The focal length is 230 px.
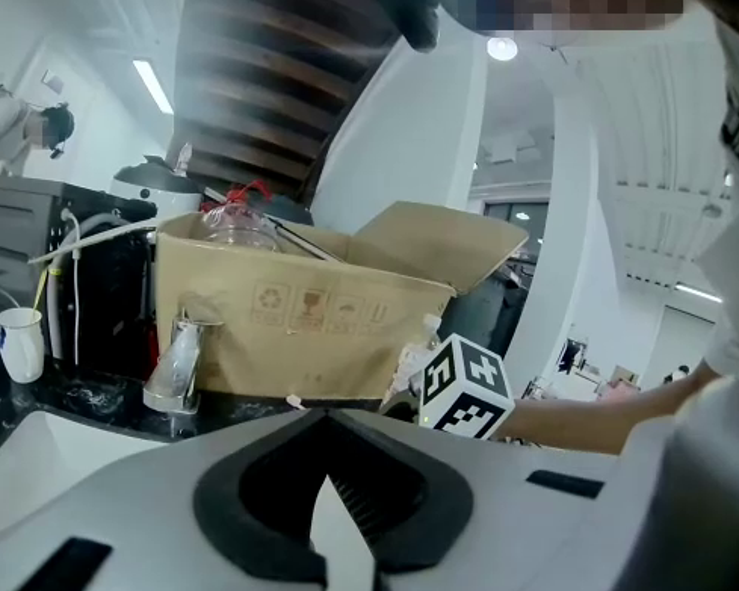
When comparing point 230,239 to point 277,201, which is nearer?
point 230,239

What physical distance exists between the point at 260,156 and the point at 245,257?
195.4cm

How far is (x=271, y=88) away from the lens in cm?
118.3

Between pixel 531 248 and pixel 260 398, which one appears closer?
pixel 260 398

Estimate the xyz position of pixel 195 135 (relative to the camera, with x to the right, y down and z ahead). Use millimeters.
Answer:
(-1390, -1365, 1320)

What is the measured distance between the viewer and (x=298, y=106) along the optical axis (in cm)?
132.4

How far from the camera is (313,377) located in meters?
0.393

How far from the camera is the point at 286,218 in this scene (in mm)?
1212

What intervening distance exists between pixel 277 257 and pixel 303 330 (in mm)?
123

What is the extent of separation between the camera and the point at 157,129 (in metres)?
1.859

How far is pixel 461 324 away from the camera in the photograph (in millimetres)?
990

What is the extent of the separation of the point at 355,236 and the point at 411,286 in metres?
0.556

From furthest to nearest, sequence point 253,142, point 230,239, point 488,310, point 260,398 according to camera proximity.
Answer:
point 253,142, point 488,310, point 230,239, point 260,398

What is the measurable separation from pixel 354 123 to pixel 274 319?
2046 millimetres

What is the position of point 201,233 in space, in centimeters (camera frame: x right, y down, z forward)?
(-42.2, -16.2, 47.4)

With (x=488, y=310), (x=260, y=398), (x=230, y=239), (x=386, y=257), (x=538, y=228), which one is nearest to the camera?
(x=260, y=398)

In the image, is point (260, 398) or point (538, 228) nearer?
point (260, 398)

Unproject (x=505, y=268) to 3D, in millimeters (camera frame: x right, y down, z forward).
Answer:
(602, -118, 954)

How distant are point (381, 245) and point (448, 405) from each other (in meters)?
0.626

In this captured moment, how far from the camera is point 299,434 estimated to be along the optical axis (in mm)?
81

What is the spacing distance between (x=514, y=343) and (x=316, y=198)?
6.754 feet

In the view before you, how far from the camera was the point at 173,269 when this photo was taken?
0.239 m

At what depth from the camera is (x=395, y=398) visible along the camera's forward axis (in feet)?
1.016
